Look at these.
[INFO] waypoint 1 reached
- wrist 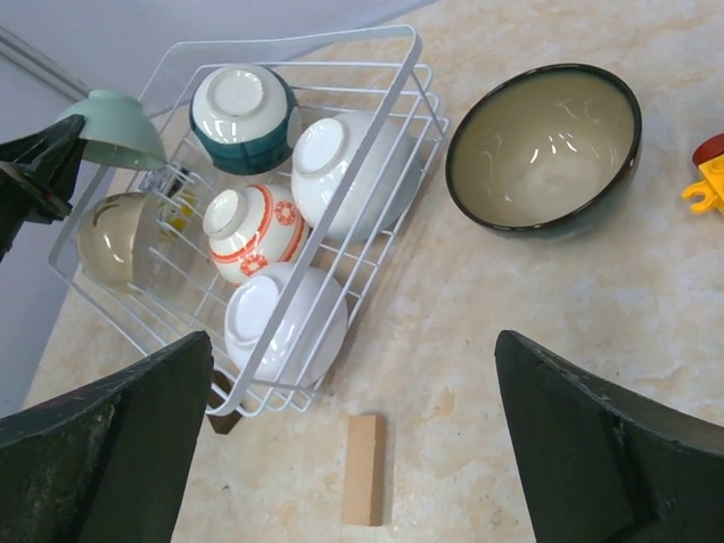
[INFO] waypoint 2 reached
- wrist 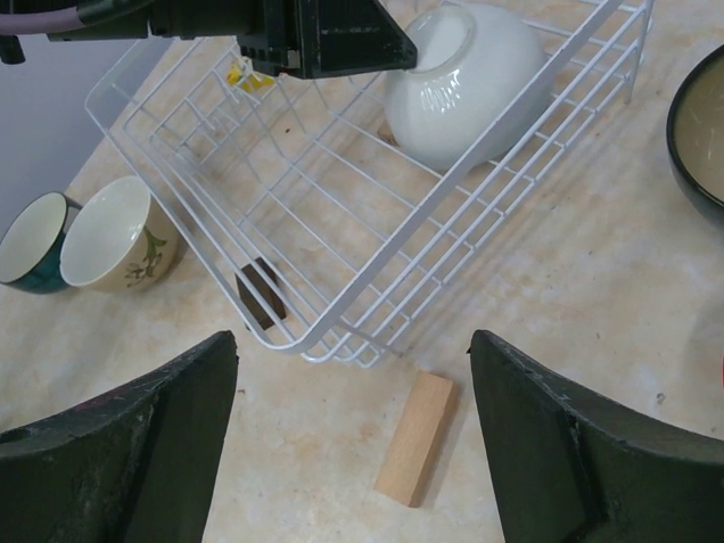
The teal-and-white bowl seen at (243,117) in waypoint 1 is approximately 97 millimeters in width.
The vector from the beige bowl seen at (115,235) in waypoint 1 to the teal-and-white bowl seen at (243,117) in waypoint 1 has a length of 176 millimeters.
